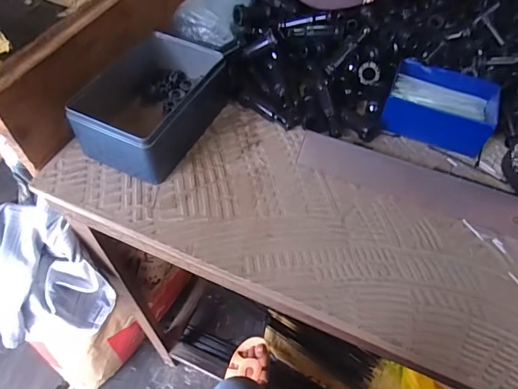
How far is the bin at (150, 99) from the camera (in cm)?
42.5
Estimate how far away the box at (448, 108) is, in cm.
45.1
